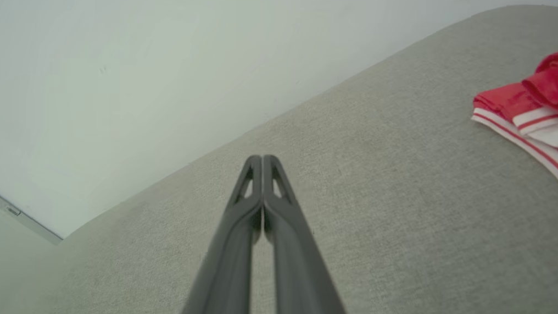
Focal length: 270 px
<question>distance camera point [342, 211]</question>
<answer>241 mm.</answer>
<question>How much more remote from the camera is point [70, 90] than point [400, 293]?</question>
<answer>458 mm.</answer>
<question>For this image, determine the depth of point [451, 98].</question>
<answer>279 mm.</answer>
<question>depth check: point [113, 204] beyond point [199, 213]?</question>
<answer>Yep.</answer>
